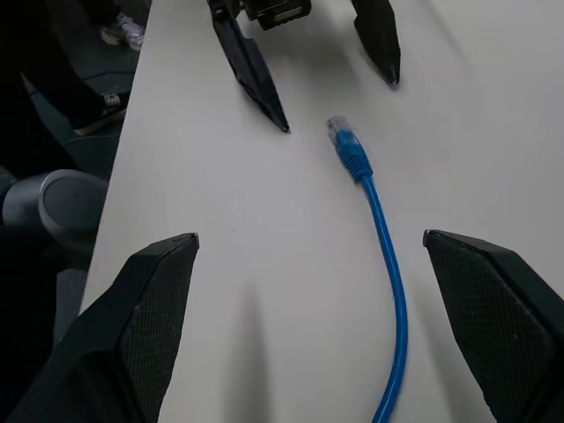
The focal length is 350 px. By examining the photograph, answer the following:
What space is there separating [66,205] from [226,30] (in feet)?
0.795

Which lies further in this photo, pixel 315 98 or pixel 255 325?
pixel 315 98

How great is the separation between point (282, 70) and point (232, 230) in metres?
0.125

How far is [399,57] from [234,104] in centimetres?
10.9

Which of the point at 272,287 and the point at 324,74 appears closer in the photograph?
the point at 272,287

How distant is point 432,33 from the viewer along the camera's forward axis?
24.7cm

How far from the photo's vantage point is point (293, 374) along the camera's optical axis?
14.3cm

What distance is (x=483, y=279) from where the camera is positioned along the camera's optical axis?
0.075 metres

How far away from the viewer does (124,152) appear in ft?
0.716

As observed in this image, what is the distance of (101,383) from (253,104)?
19.4 centimetres

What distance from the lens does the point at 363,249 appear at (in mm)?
167

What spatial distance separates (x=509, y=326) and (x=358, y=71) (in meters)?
0.204

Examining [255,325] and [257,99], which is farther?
[257,99]

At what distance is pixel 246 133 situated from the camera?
213mm

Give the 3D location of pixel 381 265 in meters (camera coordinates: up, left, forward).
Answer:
(-0.024, -0.048, 0.162)

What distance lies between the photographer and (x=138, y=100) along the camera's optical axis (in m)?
0.240

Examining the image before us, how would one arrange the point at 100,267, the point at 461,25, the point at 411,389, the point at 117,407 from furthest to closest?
the point at 461,25, the point at 100,267, the point at 411,389, the point at 117,407

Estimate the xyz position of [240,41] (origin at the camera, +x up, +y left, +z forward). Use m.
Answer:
(0.101, 0.023, 0.201)

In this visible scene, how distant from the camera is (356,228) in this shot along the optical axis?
0.174 m

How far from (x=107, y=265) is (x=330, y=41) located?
209mm

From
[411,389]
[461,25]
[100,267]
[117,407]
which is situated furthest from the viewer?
[461,25]

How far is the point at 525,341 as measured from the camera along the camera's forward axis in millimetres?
61

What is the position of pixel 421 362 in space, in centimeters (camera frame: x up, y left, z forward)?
(-5.9, -5.7, 13.7)
